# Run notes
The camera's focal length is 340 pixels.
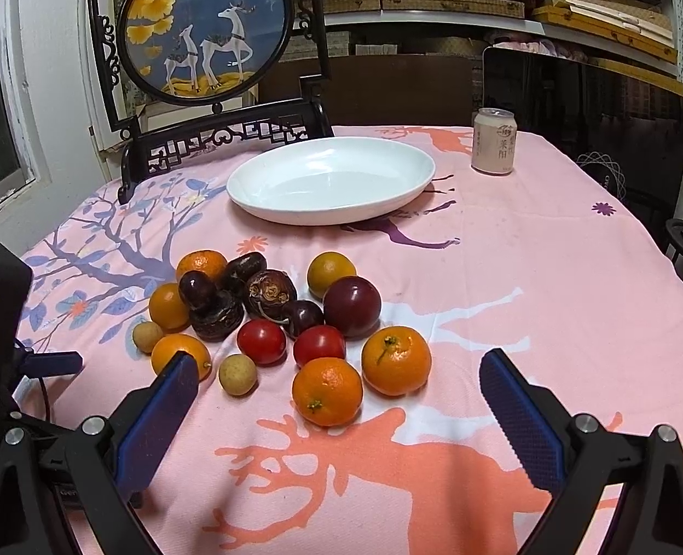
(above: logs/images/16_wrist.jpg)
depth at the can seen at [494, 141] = 40.7 centimetres
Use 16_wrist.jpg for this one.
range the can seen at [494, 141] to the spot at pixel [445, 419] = 38.8 centimetres
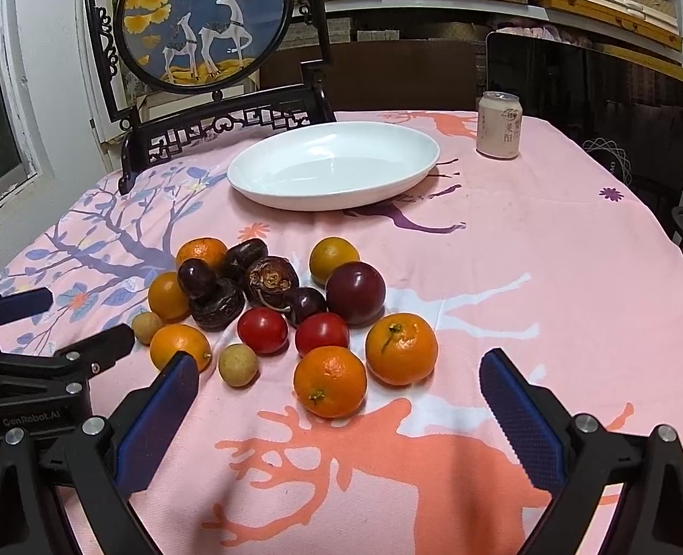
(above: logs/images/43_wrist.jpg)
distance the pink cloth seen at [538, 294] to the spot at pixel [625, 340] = 8.1 centimetres
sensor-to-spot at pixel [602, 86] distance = 76.8 centimetres
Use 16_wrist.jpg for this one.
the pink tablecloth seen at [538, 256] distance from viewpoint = 27.7 centimetres
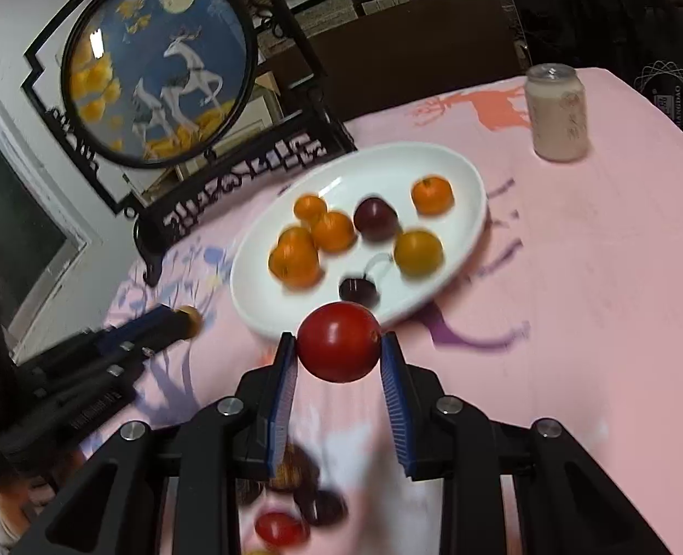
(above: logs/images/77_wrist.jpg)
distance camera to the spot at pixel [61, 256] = 105.2 centimetres
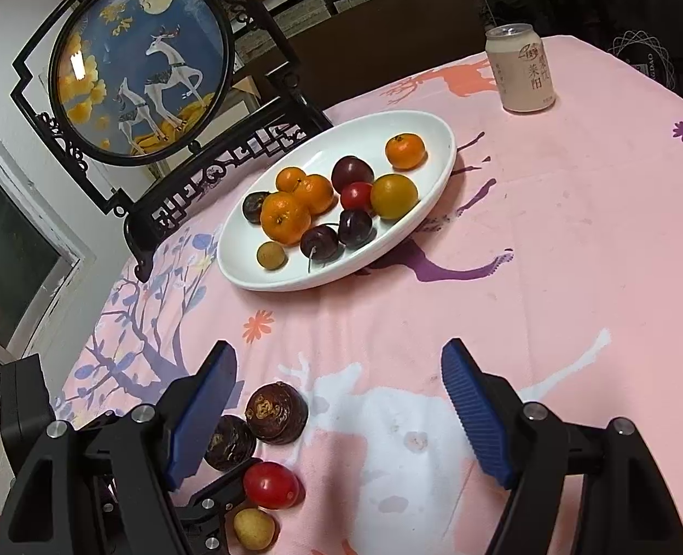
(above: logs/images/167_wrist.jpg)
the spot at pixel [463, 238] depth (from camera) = 22.9 centimetres
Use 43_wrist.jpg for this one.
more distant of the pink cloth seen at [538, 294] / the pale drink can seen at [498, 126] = the pale drink can
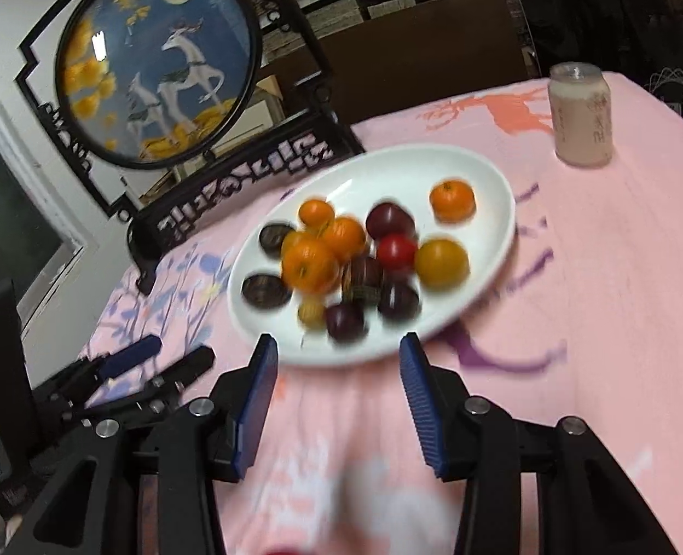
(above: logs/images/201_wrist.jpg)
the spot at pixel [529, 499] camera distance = 12.0 centimetres
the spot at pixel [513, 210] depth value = 21.0 centimetres
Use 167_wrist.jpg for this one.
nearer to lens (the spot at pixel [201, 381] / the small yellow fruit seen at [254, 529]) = the spot at pixel [201, 381]
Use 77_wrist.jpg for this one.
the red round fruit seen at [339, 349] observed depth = 11.7 centimetres
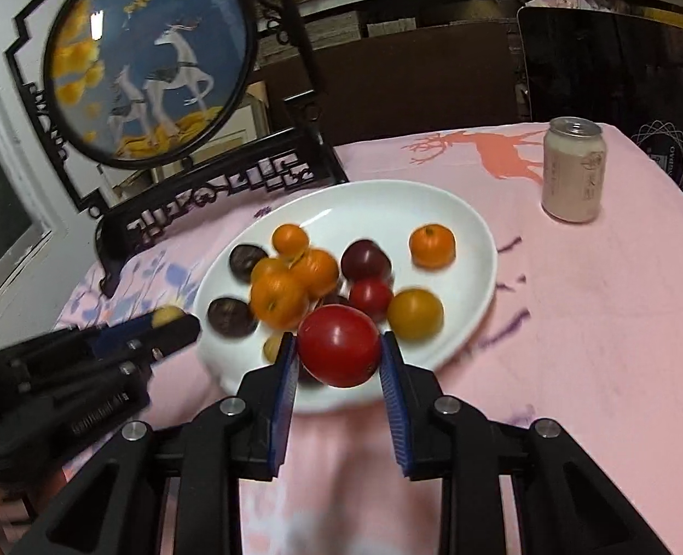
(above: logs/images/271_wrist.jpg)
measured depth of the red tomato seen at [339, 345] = 11.0 centimetres
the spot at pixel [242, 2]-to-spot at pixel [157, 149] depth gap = 8.8 centimetres
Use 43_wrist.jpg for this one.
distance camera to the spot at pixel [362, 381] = 16.4 centimetres
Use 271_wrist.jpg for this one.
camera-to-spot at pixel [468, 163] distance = 39.6 centimetres
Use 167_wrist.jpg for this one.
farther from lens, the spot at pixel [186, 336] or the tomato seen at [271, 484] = the spot at pixel [186, 336]
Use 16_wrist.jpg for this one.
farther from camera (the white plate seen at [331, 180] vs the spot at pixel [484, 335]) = the white plate seen at [331, 180]
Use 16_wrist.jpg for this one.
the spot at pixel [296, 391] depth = 17.3 centimetres
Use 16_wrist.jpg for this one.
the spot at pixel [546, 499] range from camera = 12.1 centimetres
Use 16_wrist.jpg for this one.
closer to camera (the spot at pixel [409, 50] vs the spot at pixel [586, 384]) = the spot at pixel [586, 384]
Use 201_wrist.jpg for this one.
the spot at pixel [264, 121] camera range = 112.4 centimetres
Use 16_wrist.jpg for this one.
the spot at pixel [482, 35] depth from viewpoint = 97.7 centimetres
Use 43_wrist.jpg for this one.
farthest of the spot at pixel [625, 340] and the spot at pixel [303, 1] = the spot at pixel [303, 1]
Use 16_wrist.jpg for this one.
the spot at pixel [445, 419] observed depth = 17.4 centimetres
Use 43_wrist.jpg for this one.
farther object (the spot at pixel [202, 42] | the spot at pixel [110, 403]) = the spot at pixel [202, 42]
